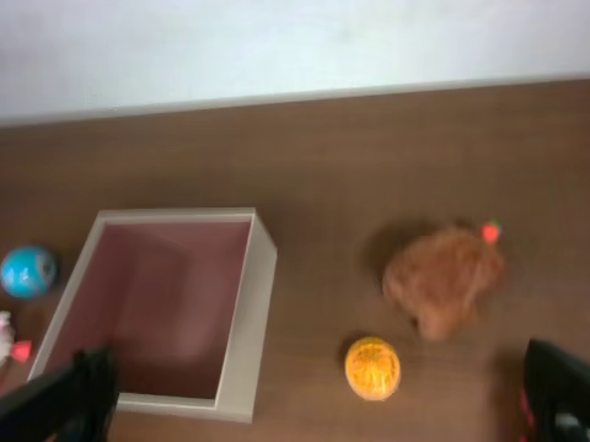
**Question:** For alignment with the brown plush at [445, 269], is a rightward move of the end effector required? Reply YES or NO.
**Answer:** YES.

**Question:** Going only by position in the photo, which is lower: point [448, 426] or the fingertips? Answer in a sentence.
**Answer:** Point [448, 426] is lower in the photo.

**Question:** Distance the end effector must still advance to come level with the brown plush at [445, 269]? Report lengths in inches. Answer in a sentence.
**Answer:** The along-axis distance from the fingertips to the brown plush at [445, 269] works out to 9.4 in.

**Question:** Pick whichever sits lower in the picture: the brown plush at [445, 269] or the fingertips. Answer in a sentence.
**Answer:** In the picture, the fingertips appear lower than the brown plush at [445, 269].

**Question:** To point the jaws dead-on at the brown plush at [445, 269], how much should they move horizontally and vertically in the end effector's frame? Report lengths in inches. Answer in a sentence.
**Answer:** To line the gripper up with the brown plush at [445, 269] in its own frame, it should move 4.8 in right and 4.7 in down.

